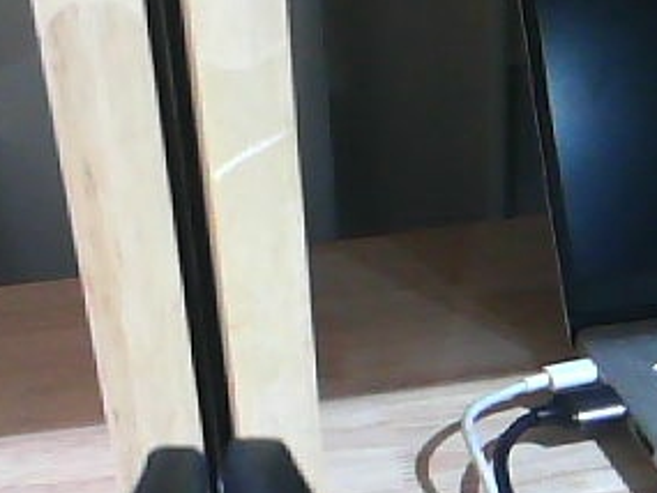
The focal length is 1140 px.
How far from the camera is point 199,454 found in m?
0.114

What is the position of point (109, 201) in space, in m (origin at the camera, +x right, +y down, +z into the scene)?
(-0.036, -0.007, 0.186)

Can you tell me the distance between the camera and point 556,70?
43.6 cm

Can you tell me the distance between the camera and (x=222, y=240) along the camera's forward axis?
191 mm

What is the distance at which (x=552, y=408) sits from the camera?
1.316ft

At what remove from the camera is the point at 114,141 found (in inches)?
7.18

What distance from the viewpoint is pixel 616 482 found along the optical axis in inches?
15.01

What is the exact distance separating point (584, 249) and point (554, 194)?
0.91 inches

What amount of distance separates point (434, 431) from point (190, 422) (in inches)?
8.67

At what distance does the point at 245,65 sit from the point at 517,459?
0.246 metres

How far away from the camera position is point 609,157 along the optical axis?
1.435 ft

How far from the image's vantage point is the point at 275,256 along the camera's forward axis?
194 millimetres

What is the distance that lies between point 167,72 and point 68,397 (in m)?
0.285

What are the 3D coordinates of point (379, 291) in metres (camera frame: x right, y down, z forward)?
(0.022, 0.020, 0.504)

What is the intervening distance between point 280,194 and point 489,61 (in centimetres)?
41.1

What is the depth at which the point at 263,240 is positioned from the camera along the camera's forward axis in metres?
0.193

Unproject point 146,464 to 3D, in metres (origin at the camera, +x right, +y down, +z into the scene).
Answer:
(-0.018, 0.021, 0.109)

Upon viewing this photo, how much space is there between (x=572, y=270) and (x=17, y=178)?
300mm
